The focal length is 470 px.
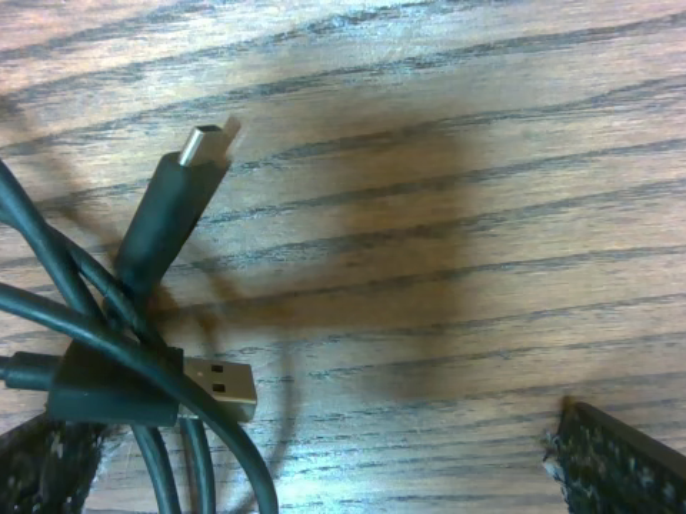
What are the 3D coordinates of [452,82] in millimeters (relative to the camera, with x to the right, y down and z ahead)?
(20, -31, 83)

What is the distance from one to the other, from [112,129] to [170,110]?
0.039ft

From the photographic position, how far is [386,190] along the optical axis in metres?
0.087

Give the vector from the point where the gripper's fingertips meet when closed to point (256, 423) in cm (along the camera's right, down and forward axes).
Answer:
(-1.7, 0.1, 0.4)

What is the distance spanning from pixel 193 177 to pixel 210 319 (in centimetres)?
3.1

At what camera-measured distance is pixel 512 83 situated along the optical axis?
8.3cm

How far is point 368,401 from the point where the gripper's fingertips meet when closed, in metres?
0.008

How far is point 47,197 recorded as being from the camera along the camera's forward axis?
8.8 centimetres

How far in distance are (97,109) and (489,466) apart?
0.107 metres

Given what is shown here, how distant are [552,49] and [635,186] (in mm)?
30

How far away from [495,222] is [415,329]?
0.026m

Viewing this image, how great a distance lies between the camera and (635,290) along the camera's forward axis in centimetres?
9.1

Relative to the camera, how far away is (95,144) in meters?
0.086

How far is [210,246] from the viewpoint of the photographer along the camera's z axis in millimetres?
90

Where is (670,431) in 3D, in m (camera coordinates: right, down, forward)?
(0.069, 0.037, 0.098)

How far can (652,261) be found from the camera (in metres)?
0.090

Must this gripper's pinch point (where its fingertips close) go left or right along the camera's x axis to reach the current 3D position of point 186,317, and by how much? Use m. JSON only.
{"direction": "left", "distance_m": 0.030}

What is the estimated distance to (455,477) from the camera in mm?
102

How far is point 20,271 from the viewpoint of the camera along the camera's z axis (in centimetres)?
9.2

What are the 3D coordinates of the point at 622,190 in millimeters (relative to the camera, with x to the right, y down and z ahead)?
(52, -12, 87)
